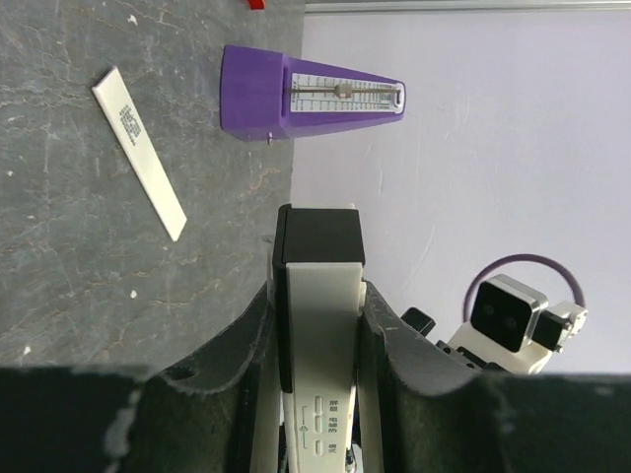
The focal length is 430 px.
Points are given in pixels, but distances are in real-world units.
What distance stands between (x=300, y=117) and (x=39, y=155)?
294 mm

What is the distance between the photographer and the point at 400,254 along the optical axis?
2.682 feet

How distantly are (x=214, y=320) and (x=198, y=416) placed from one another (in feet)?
1.512

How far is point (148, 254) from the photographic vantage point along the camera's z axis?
1.142 feet

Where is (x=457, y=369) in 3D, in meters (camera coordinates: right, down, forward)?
(0.026, 0.024, 0.077)

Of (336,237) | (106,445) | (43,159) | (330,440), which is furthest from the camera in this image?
(43,159)

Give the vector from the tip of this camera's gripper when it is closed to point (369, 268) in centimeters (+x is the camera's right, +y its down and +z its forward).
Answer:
(10.3, 4.3, 67.6)

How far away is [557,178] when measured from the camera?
78.2 cm

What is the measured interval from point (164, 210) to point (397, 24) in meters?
0.710

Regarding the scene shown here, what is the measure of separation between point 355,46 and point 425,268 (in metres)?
0.475

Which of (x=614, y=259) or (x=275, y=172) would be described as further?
(x=614, y=259)

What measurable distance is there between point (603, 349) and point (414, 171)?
471 millimetres

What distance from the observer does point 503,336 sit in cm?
29.6

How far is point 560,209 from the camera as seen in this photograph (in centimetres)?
77.7

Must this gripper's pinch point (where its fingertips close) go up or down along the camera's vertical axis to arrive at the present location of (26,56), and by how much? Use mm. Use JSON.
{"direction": "up", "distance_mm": 114}

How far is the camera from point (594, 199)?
768mm

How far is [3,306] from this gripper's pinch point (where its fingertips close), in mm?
179

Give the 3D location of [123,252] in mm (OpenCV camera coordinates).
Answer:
(-142, 12, 317)

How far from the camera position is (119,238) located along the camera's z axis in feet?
1.019

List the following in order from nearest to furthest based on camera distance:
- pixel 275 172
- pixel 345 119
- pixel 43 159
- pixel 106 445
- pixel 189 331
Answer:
pixel 106 445 < pixel 43 159 < pixel 189 331 < pixel 345 119 < pixel 275 172

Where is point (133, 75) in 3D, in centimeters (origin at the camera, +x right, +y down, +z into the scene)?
(-13.4, -11.9, 31.5)

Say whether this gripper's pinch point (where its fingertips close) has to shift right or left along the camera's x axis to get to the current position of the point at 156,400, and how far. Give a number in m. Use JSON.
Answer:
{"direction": "left", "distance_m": 0.016}

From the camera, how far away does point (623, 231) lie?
755 millimetres

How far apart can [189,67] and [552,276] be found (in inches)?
27.86

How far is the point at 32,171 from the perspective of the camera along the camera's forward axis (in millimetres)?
234

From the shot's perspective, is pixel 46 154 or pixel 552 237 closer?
pixel 46 154

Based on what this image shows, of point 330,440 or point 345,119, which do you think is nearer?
point 330,440
